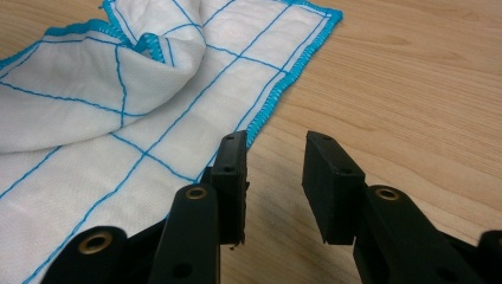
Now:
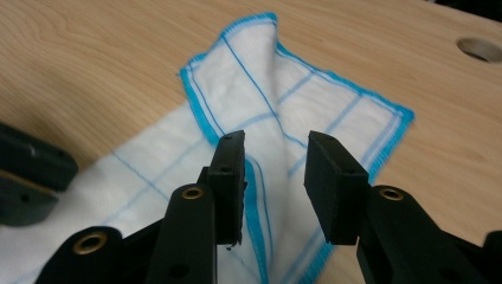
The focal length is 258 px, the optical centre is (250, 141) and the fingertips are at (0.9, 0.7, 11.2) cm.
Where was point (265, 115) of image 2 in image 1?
[183, 25]
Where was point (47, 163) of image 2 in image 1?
out of view
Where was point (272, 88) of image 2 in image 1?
[197, 7]
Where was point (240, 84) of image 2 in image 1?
[157, 0]
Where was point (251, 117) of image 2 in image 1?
[169, 30]
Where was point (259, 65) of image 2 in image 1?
out of view
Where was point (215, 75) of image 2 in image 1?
out of view
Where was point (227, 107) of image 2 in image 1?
[146, 23]
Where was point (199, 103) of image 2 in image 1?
[121, 27]
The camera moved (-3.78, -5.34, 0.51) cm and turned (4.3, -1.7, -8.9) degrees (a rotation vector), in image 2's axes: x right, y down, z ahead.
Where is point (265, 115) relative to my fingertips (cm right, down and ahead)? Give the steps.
In image 1: (183, 25)
Lens distortion: small
Without the rotation = (183, 25) rotated by (-4.3, 1.7, 8.9) degrees = (210, 40)
Parallax in y = 40 - 115 = -75 px
Pixels from centre = 40 - 141 = -101 px
Depth = (focal length * move down - pixels from centre * move ahead) / parallax = (258 * (-5.34) - (-101) * 0.51) / (-75) = (-1377.72 - (-51.51)) / (-75) = -1326.21 / (-75) = 17.7 cm
Right of the camera = (x - centre x) * depth / focal length = (265 - 250) * 17.7 / 258 = 1.0 cm
Down from the camera = (y - centre y) * depth / focal length = (115 - 141) * 17.7 / 258 = -1.8 cm
Offset = (right, down, depth) - fingertips = (1.0, -1.8, 17.7) - (0.9, 0.7, 11.2) = (0.1, -2.5, 6.5) cm
Would the fingertips close on that exact spot? no
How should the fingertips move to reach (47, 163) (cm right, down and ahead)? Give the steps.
In image 1: out of view, so can't triangulate
Depth ≈ 13.1 cm
Right of the camera = (x - centre x) * depth / focal length = (47 - 250) * 13.1 / 258 = -10.3 cm
Down from the camera = (y - centre y) * depth / focal length = (163 - 141) * 13.1 / 258 = 1.1 cm
Offset = (right, down, depth) - fingertips = (-10.3, 1.1, 13.1) - (0.9, 0.7, 11.2) = (-11.2, 0.4, 1.9) cm
Would the fingertips close on that exact spot? no
